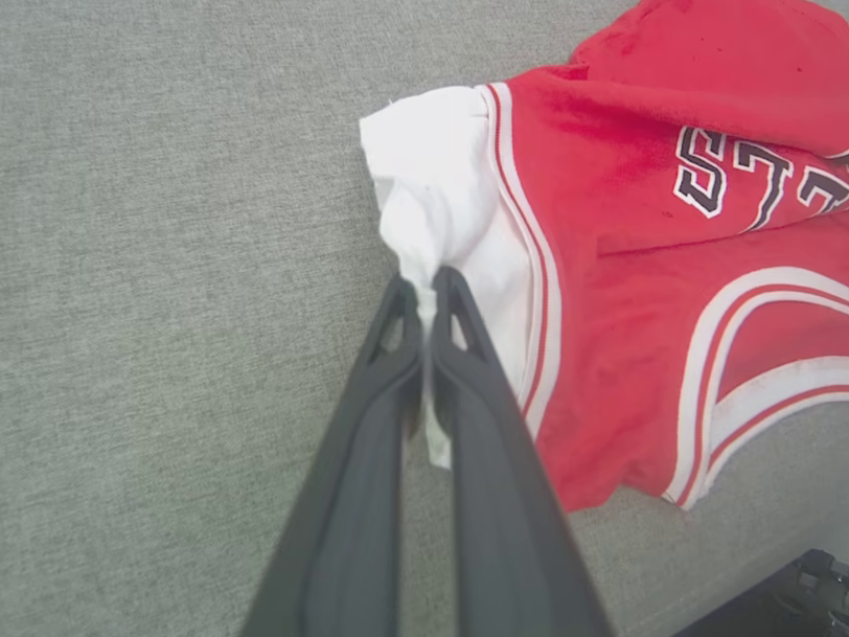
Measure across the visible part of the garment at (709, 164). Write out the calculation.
True size ≈ 22.5 cm
Edges: (624, 14), (843, 400)
Size in the image = √((843 − 624)² + (400 − 14)²) = 444 px
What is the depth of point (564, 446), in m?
0.186
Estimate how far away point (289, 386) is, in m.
0.174
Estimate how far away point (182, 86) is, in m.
0.206
